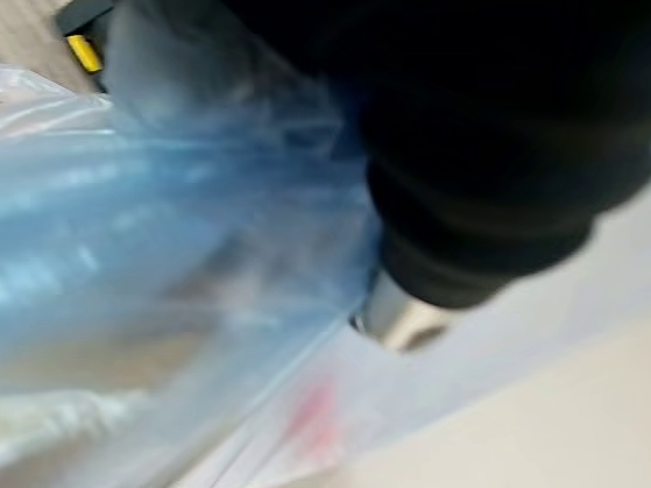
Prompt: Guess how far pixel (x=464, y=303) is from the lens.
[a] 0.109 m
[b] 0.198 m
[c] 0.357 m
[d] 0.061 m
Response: [a] 0.109 m

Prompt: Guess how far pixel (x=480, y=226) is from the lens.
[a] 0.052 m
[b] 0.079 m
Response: [b] 0.079 m

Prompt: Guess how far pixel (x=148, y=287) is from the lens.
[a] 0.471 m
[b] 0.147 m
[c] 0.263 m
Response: [b] 0.147 m

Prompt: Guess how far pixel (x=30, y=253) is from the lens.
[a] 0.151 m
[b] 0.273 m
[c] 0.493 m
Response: [a] 0.151 m

